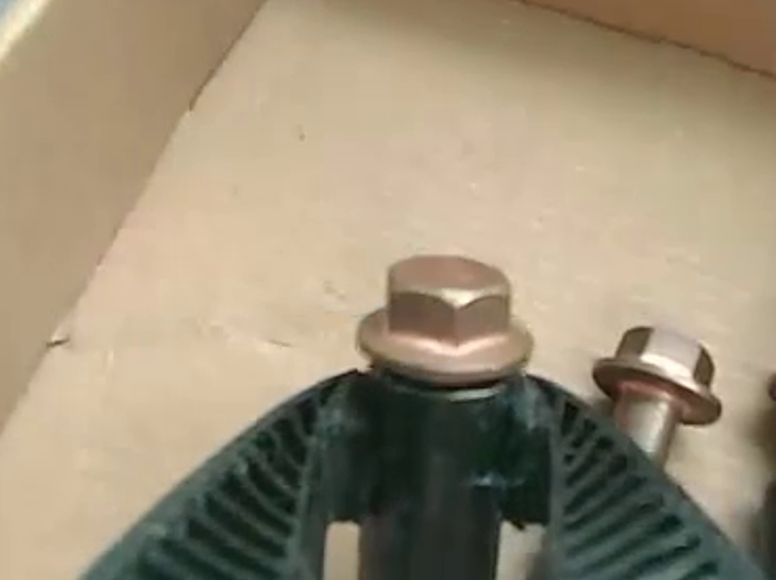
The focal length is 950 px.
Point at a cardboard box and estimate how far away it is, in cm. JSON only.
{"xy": [41, 240], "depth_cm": 14.7}
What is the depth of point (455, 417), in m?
0.106
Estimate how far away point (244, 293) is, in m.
0.166
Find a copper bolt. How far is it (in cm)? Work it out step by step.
Location: (448, 318)
Endpoints: (385, 302), (532, 344)
Size in pixels = √((532 - 385)² + (344 - 302)²) = 153 px
Physical size ≈ 1.8 cm
Depth = focal length · physical size / size in pixels = 950 · 1.8 / 153 = 11.2 cm
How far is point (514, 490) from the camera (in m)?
0.113
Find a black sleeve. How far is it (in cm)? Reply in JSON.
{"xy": [427, 520], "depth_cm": 10.9}
